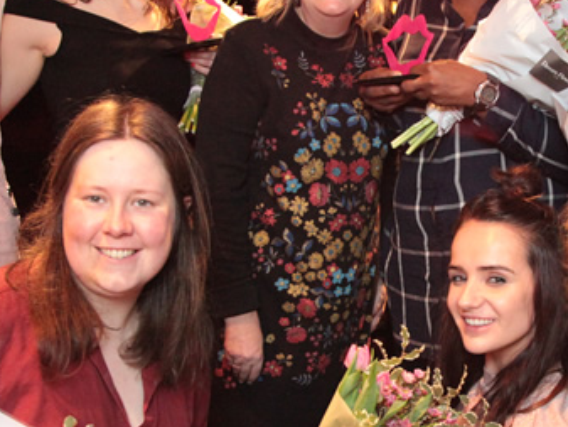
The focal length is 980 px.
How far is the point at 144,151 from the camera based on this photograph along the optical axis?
170 centimetres

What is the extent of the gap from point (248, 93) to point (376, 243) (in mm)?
500

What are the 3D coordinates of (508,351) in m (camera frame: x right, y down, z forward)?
(0.44, 0.27, 1.89)

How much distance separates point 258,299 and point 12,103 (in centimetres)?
85

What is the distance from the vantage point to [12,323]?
1676 mm

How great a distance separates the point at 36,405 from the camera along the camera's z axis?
5.42 feet

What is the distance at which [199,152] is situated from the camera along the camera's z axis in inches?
88.7

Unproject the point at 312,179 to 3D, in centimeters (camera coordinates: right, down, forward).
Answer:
(7, -8, 225)

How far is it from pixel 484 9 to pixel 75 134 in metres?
1.04

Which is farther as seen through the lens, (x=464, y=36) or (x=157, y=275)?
(x=464, y=36)

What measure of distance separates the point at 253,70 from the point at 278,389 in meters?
0.74

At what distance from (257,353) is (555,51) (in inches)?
37.4

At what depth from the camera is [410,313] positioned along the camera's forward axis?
2291 millimetres

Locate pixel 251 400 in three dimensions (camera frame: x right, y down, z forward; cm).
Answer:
(-7, 43, 234)

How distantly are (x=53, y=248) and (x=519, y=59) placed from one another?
40.1 inches

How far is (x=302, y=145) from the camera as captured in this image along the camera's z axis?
2239mm

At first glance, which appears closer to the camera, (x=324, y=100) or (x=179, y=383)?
(x=179, y=383)

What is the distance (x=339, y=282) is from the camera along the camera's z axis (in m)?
2.30

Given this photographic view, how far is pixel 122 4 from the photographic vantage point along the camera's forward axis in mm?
2598

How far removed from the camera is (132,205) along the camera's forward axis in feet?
5.59
